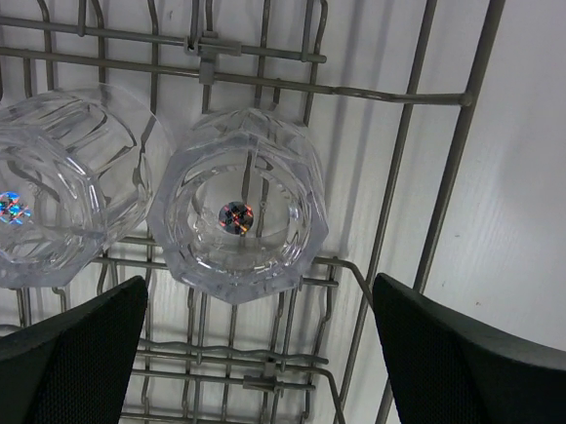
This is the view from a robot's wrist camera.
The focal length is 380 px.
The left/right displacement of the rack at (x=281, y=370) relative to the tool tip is 1.6 cm to the right.
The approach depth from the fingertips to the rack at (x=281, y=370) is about 1.6 cm.
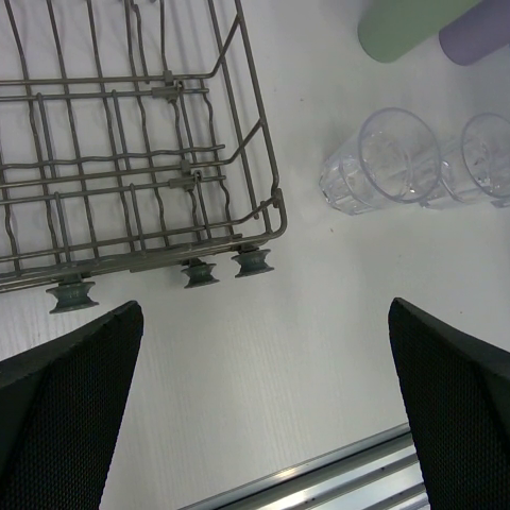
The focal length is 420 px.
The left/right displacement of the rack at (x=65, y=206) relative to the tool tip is 16.1 cm to the left.
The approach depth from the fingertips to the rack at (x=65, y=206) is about 16.4 cm.
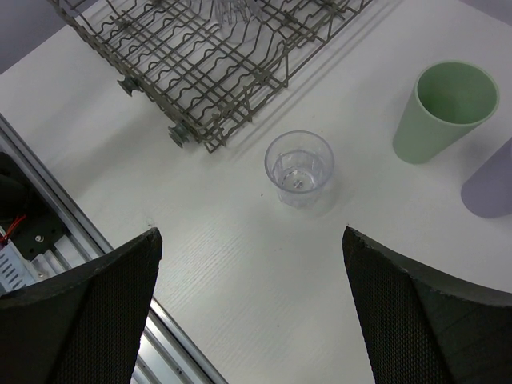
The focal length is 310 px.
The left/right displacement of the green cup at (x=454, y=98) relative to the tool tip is 25.2 cm to the right.
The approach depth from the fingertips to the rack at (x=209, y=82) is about 40.8 cm.
